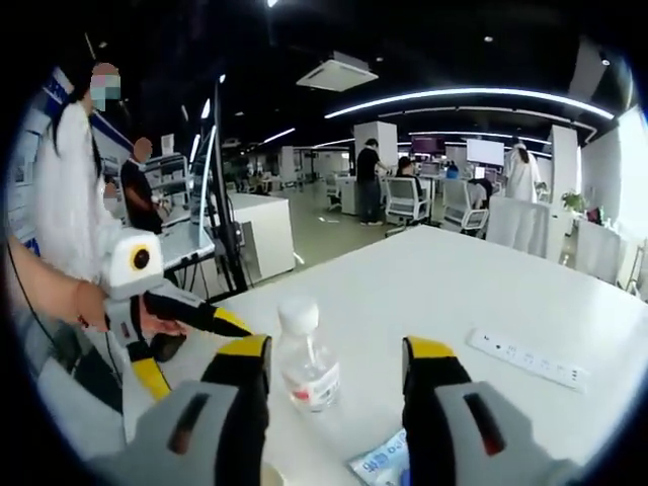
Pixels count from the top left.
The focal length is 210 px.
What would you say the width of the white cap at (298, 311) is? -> It's about 29 mm across.
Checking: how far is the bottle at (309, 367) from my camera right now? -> Roughly 159 mm from the viewpoint.
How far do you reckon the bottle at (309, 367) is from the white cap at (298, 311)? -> 55 mm
